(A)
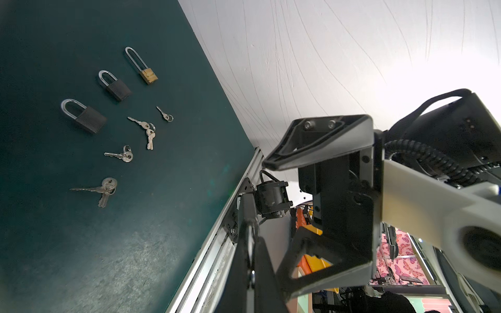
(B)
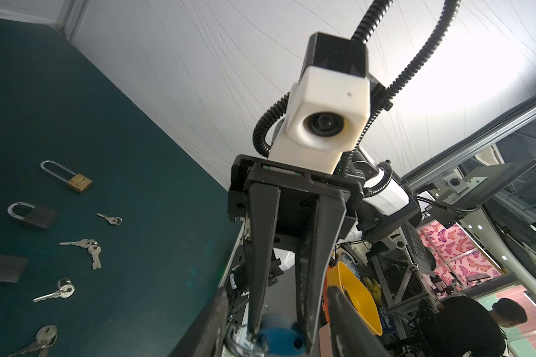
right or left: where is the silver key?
Left
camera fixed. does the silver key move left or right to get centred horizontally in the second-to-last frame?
Right
